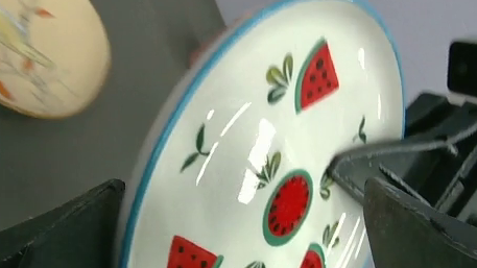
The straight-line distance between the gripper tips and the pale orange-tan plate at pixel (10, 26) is 40.7 cm.
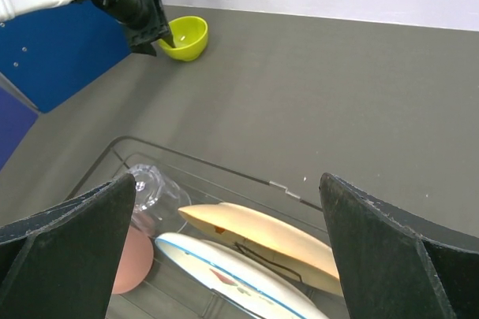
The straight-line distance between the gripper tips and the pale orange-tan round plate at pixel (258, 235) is 10.4 cm.
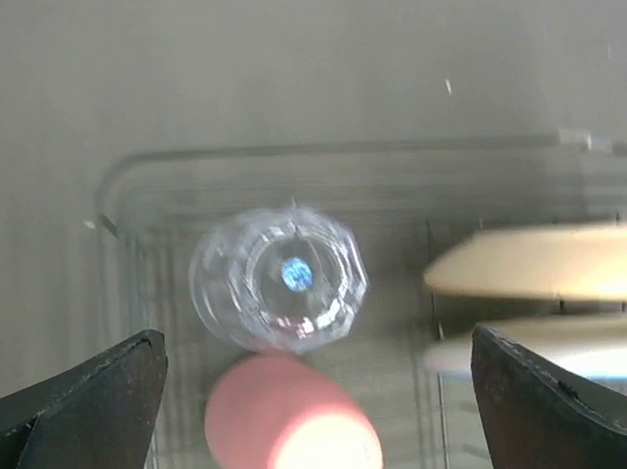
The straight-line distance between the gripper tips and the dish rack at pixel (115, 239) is 21.5 cm.
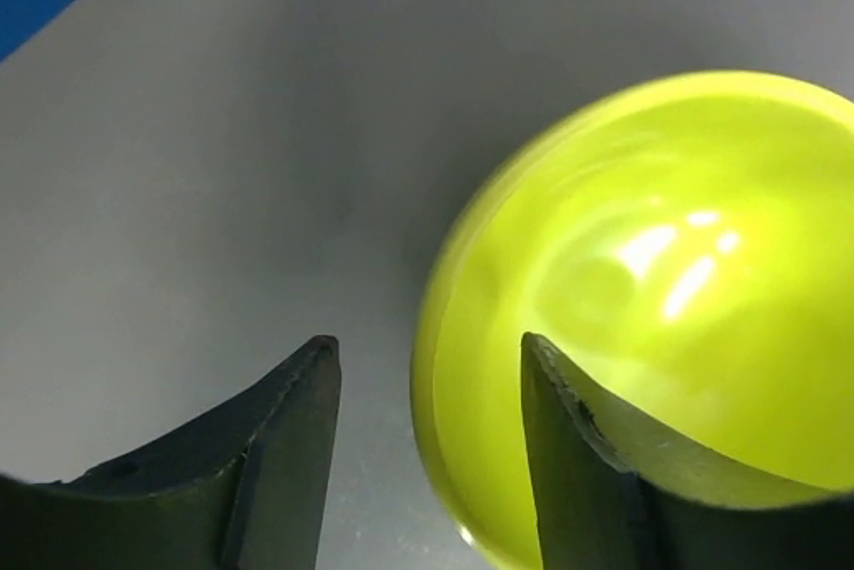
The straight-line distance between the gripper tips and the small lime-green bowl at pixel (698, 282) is 7.0 cm.
